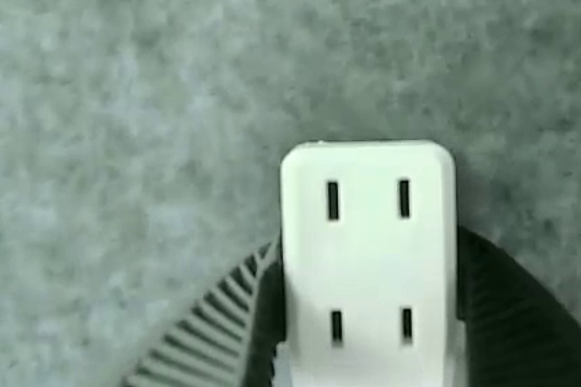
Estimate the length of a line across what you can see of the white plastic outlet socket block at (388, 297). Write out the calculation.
Actual size ≈ 2.7 cm
Opposite edges: (286, 297), (453, 297)
Size in pixels = 453 - 286 = 167 px
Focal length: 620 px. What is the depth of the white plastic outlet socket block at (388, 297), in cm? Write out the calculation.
Depth = focal length * actual size / size in pixels = 620 * 2.7 / 167 = 10.0 cm
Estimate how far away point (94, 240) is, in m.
0.118
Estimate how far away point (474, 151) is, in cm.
11.4
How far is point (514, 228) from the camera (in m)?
0.117
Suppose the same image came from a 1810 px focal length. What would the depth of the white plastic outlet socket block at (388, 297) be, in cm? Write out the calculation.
Depth = focal length * actual size / size in pixels = 1810 * 2.7 / 167 = 29.3 cm
